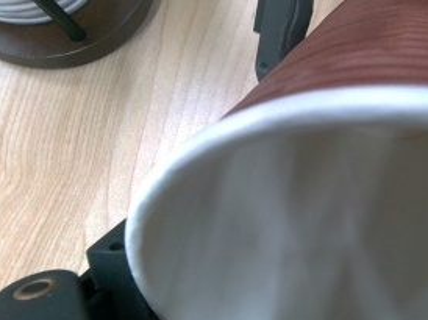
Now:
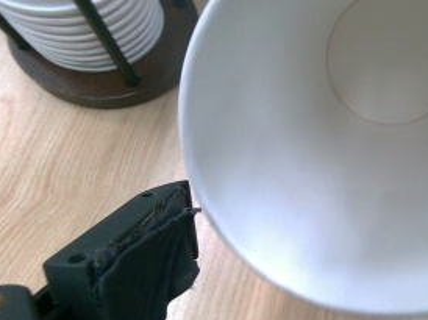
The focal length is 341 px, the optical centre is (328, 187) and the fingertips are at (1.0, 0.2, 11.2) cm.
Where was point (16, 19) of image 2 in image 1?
out of view
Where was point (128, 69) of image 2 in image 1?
[69, 20]
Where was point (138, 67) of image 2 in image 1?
[81, 17]
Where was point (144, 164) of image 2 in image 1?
[105, 133]
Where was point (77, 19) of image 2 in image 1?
out of view
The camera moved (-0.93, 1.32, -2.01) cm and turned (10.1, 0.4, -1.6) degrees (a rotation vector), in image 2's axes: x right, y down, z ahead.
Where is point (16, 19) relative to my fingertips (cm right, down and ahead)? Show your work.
Match in image 1: out of view, so can't triangulate
Estimated depth ≈ 16.3 cm
Right of the camera = (x - centre x) * depth / focal length = (16 - 328) * 16.3 / 341 = -14.9 cm
Down from the camera = (y - centre y) * depth / focal length = (19 - 187) * 16.3 / 341 = -8.0 cm
Offset = (right, down, depth) - fingertips = (-14.9, -8.0, 16.3) - (1.0, 0.2, 11.2) = (-15.9, -8.2, 5.1) cm
Is that point where the fingertips would close? no
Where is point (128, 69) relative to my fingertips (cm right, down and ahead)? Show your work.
Match in image 1: (69, 20)
Lens distortion: small
Corrected for the turn = (69, 20) rotated by (-10.1, -0.4, 1.6) degrees = (87, 82)
Disparity in x = 87 - 128 = -41 px
Pixels from centre = 87 - 328 = -241 px
Depth = (focal length * move right - pixels from centre * move ahead) / disparity = (341 * (-0.93) - (-241) * (-2.01)) / (-41) = (-317.13 - 484.41) / (-41) = -801.54 / (-41) = 19.5 cm
Right of the camera = (x - centre x) * depth / focal length = (128 - 328) * 19.5 / 341 = -11.4 cm
Down from the camera = (y - centre y) * depth / focal length = (69 - 187) * 19.5 / 341 = -6.7 cm
Offset = (right, down, depth) - fingertips = (-11.4, -6.7, 19.5) - (1.0, 0.2, 11.2) = (-12.4, -6.9, 8.3) cm
Is that point where the fingertips would close? no
